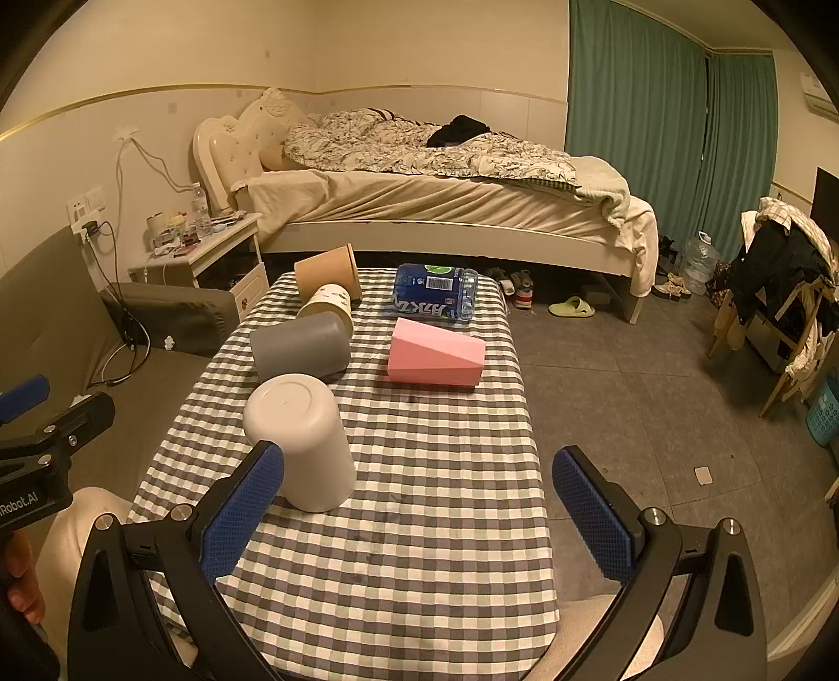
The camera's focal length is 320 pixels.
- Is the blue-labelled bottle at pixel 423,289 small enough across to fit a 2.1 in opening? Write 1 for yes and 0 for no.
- 0
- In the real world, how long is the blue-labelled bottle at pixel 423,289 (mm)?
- 109 mm
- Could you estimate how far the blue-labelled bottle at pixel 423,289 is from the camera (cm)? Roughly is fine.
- 42 cm
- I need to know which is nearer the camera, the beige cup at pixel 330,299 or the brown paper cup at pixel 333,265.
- the beige cup
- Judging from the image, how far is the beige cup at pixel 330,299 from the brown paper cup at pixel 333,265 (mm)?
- 85 mm
